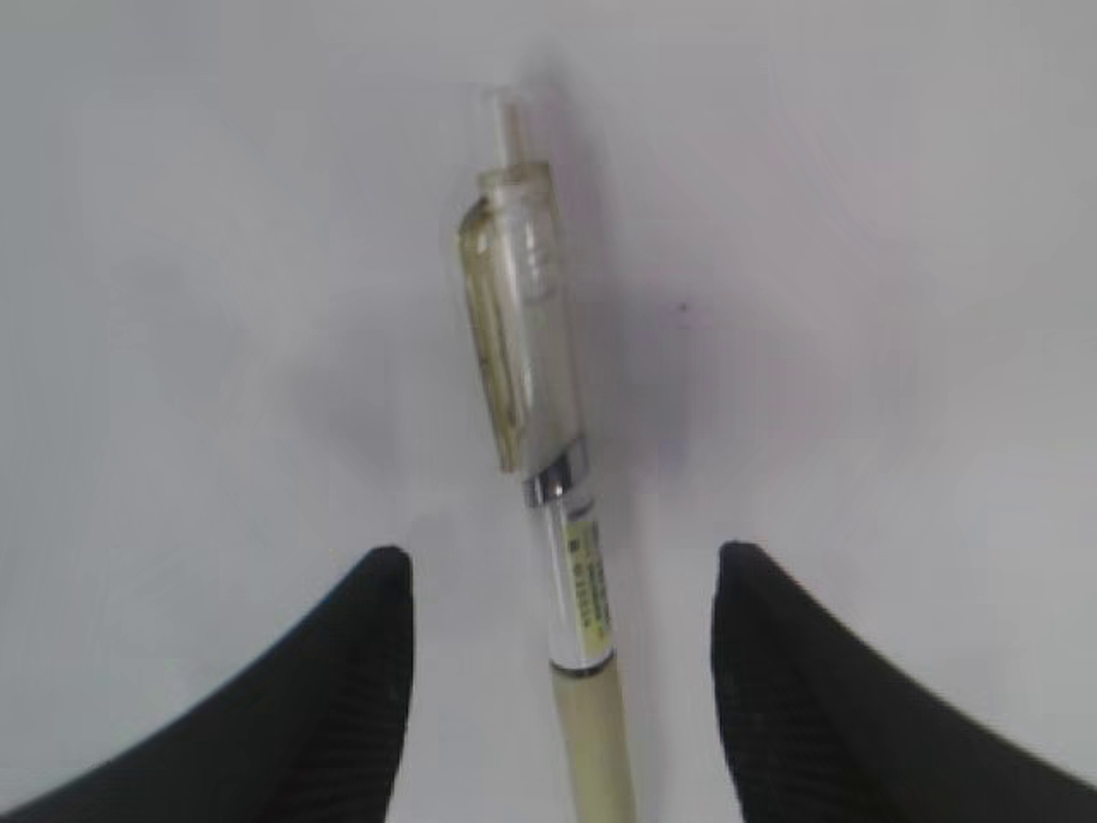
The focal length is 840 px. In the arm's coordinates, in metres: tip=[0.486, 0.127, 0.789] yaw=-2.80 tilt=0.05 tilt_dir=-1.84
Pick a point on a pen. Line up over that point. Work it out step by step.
Pen: pixel (508, 235)
Where the gripper would land: (560, 542)
Error right in the picture: about -0.008 m
Error up in the picture: about 0.049 m
Picture right, in the arm's axes = (cos(yaw), sin(yaw)) = (cos(-2.80), sin(-2.80)) = (-0.942, -0.335)
Picture up, in the arm's axes = (-sin(yaw), cos(yaw)) = (0.335, -0.942)
Move = error right * picture right + error up * picture up = -0.008 * (-0.942, -0.335) + 0.049 * (0.335, -0.942) = (0.024, -0.043) m
New position = tip + move = (0.486, 0.127) + (0.024, -0.043) = (0.510, 0.084) m
Distance to move = sqrt(0.024^2 + (-0.043)^2) = 0.049 m
Lined up to begin with (within 0.02 m)? 0.049 >= 0.02, so no
